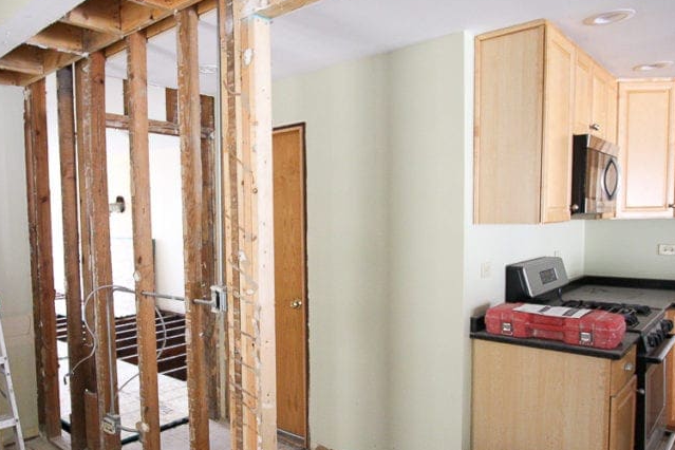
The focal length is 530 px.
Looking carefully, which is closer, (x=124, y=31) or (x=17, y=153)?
(x=124, y=31)

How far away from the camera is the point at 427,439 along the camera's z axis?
2.71 meters

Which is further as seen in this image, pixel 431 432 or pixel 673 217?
pixel 673 217

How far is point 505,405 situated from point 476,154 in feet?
3.91

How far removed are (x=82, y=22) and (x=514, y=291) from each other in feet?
8.25

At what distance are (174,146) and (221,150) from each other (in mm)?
4701

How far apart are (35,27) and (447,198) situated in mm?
2007

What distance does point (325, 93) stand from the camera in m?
3.06

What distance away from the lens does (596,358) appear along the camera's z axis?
242 centimetres

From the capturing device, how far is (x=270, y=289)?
1.99 metres

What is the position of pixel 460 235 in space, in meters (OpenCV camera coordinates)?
(0.55, 0.05, 2.61)

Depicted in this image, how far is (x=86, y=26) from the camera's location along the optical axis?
2324mm

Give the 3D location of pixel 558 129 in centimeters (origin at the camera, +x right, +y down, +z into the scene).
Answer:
(100, -43, 270)

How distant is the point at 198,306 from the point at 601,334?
1.72 metres

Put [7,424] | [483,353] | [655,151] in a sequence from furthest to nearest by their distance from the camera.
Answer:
1. [655,151]
2. [483,353]
3. [7,424]

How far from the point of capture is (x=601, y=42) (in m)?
2.87

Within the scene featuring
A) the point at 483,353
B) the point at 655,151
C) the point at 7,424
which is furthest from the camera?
the point at 655,151

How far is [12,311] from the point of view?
305 centimetres

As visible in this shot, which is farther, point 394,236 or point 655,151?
point 655,151

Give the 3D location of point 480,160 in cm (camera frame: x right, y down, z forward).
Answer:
(65, -30, 267)

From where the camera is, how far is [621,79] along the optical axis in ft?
12.1

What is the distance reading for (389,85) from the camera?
2817mm

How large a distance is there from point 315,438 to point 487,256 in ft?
4.81
